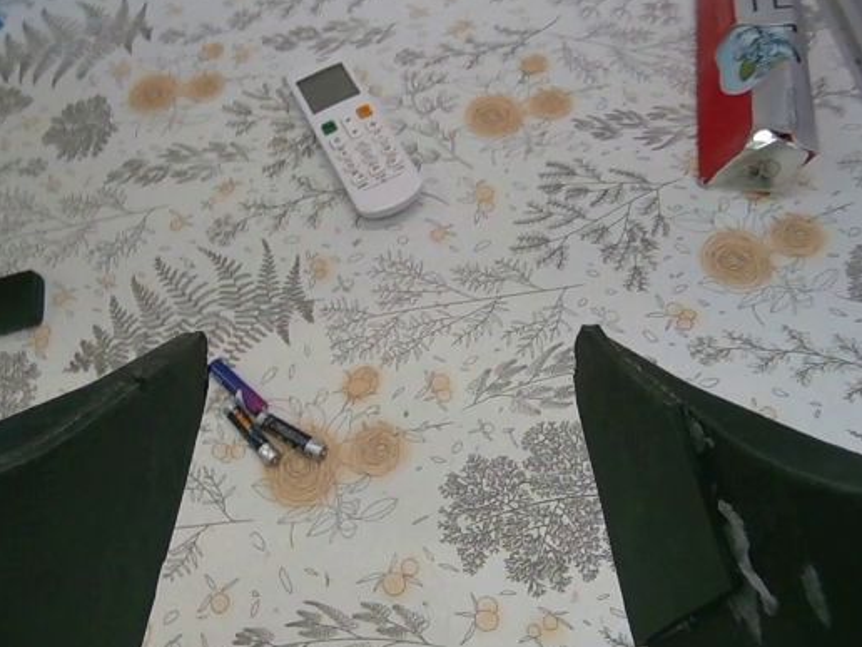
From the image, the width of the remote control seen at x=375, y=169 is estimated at 42 mm.
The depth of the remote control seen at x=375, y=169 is 422 mm.
